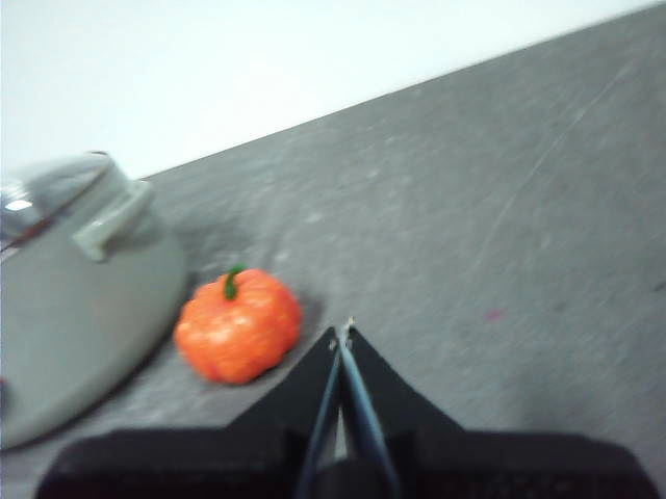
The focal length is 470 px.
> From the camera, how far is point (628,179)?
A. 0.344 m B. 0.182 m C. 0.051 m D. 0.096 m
A
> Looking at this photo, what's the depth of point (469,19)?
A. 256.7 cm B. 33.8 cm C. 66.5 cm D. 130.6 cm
C
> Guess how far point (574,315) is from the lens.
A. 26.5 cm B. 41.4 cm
A
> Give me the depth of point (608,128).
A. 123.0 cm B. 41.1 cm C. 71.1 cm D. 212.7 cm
B
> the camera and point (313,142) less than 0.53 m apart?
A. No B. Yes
A
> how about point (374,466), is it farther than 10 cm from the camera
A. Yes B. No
B
